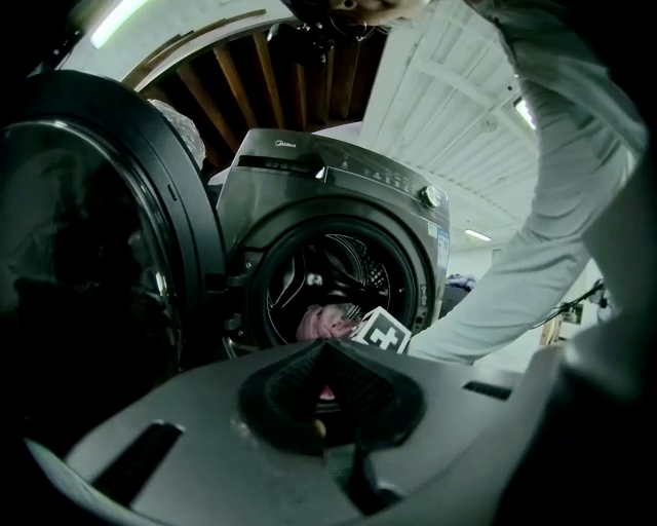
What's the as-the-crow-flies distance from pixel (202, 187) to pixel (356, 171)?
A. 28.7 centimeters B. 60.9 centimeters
A
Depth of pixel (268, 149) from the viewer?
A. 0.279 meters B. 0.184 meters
A
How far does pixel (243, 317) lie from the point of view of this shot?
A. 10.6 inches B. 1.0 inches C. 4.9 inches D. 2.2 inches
A
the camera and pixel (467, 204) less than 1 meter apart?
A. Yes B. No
B
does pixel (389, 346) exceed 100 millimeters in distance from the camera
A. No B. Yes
B
